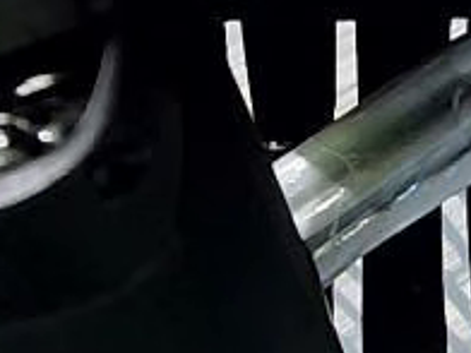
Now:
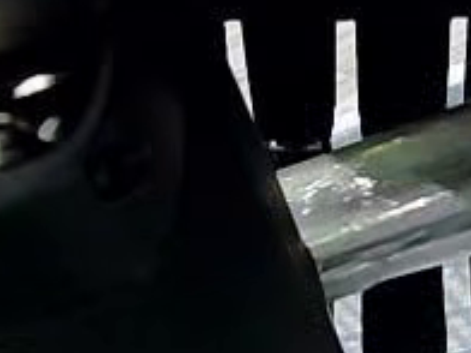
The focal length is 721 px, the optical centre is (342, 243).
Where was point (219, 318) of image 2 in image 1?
on the gripper
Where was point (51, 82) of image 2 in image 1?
on the gripper
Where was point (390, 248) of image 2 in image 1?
moved
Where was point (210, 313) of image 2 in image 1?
on the gripper
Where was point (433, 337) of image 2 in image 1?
on the gripper
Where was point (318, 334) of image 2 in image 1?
on the gripper
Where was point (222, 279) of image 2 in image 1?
on the gripper
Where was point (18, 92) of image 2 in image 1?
on the gripper
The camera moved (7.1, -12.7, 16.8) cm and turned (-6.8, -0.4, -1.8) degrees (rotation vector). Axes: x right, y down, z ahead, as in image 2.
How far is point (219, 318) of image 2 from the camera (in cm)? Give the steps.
Match in image 1: it moves with the camera, so can't triangulate
Estimated depth ≈ 6.3 cm
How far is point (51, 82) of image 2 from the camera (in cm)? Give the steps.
Match in image 1: it moves with the camera, so can't triangulate
Estimated depth ≈ 5.6 cm
